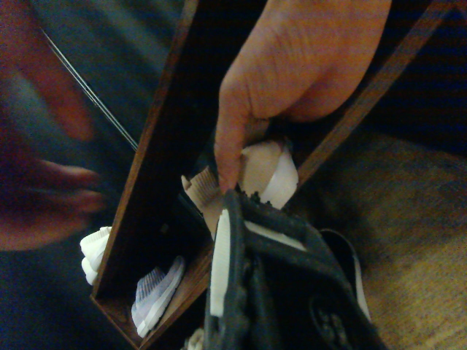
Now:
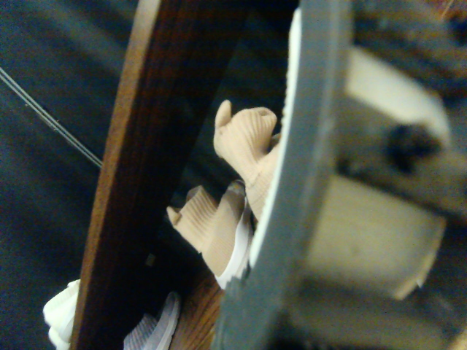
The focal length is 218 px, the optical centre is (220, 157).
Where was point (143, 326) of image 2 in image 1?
[154, 275]
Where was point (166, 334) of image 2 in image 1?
[171, 285]
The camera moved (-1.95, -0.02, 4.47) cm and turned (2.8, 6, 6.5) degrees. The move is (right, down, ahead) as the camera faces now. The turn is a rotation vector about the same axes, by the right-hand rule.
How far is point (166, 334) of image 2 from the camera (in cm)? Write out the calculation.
In image 1: (171, 285)
Lens distortion: small
With the camera's turn undone = (171, 285) rotated by (-2.8, -6, -6.5) degrees = (161, 310)
Shift in y = 310 - 334 = -24 px
Pixels from centre = 310 - 157 = 153 px
Depth = (focal length * move down - pixels from centre * move ahead) / shift = (218 * (-0.02) - 153 * 4.47) / (-24) = (-4.36 - 683.91) / (-24) = -688.27 / (-24) = 28.7 cm
